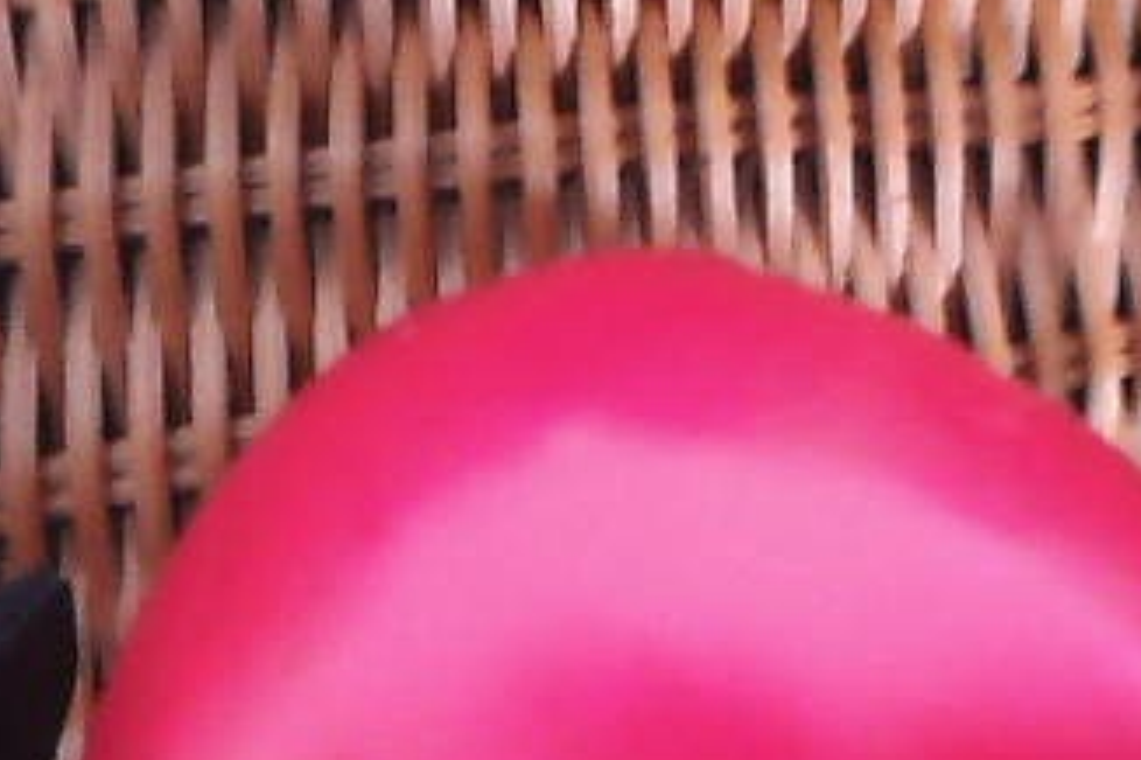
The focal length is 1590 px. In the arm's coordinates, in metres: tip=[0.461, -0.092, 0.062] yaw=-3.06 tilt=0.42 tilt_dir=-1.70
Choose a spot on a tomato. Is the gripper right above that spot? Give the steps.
Tomato: pixel (663, 614)
Going straight down, the gripper lands at: (683, 605)
Gap right in the image ≈ -0.006 m
Gap up in the image ≈ 0.009 m
Image right, in the arm's axes = (cos(yaw), sin(yaw)) = (cos(-3.06), sin(-3.06)) = (-0.997, -0.082)
Image up, in the arm's axes = (-sin(yaw), cos(yaw)) = (0.082, -0.997)
Move = gap right × image right + gap up × image up = -0.006 × (-0.997, -0.082) + 0.009 × (0.082, -0.997) = (0.007, -0.008) m
Target = tip + move = (0.461, -0.092) + (0.007, -0.008) = (0.468, -0.100) m
Distance to move = √(0.007² + (-0.008)²) = 0.011 m
Lined up (within 0.02 m)? 0.011 < 0.02, so yes
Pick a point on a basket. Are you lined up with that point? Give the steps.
Basket: pixel (64, 19)
Going straight down, the gripper lands at: (683, 605)
Gap right in the image ≈ -0.052 m
Gap up in the image ≈ 0.048 m
Image right, in the arm's axes = (cos(yaw), sin(yaw)) = (cos(-3.06), sin(-3.06)) = (-0.997, -0.082)
Image up, in the arm's axes = (-sin(yaw), cos(yaw)) = (0.082, -0.997)
Move = gap right × image right + gap up × image up = -0.052 × (-0.997, -0.082) + 0.048 × (0.082, -0.997) = (0.056, -0.044) m
Target = tip + move = (0.461, -0.092) + (0.056, -0.044) = (0.517, -0.136) m
Distance to move = √(0.056² + (-0.044)²) = 0.071 m
Lined up (within 0.02 m)? 0.071 ≥ 0.02, so no
